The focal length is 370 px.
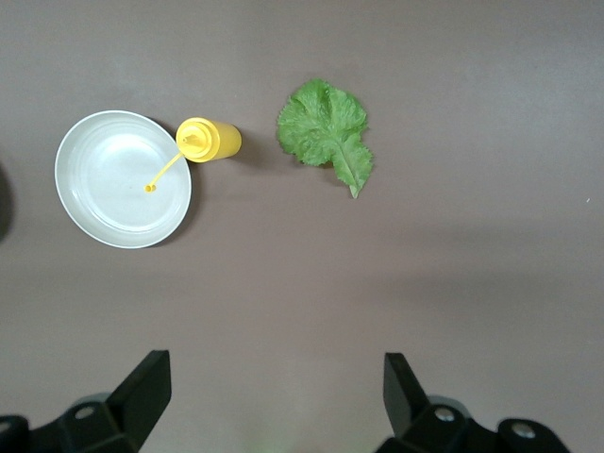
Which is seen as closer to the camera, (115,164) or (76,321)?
(115,164)

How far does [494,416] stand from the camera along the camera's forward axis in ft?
2.03

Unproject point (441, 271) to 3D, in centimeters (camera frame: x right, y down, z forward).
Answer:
(21.2, 6.7, 56.4)

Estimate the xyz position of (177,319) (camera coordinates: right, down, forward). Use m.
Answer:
(-0.207, 0.150, 0.597)

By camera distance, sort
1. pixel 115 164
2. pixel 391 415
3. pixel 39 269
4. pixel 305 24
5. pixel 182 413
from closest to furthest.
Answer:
pixel 391 415 < pixel 305 24 < pixel 115 164 < pixel 39 269 < pixel 182 413

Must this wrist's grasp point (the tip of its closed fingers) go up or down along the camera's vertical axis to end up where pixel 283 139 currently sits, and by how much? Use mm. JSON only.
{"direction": "up", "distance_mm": 186}

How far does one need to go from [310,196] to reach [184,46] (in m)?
0.27

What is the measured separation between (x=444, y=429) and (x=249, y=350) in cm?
54.5

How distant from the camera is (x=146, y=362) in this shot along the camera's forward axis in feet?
0.45

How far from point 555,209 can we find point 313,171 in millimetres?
363

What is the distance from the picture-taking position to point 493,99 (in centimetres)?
50.7

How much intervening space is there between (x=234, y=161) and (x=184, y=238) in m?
0.14

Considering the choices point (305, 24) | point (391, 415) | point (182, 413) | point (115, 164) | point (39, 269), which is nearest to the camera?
point (391, 415)

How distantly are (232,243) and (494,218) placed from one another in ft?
1.30

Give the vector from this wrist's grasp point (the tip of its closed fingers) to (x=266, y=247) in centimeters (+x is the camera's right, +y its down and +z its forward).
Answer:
(-4.7, -3.0, 40.0)

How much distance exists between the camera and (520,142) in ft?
1.70

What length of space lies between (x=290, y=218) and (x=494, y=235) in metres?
0.31

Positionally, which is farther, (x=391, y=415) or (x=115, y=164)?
(x=115, y=164)

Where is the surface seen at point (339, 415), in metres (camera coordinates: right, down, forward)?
(0.060, 0.325, 0.629)

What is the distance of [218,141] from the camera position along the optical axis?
398mm

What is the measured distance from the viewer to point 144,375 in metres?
0.13

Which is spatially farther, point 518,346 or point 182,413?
point 182,413

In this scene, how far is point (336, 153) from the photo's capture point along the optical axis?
51.2 cm

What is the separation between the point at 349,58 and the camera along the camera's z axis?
501mm

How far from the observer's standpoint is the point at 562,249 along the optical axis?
551mm

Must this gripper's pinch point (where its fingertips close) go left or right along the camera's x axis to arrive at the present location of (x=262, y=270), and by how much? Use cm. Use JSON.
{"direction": "left", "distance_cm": 5.4}

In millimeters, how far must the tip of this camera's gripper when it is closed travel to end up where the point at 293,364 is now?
476
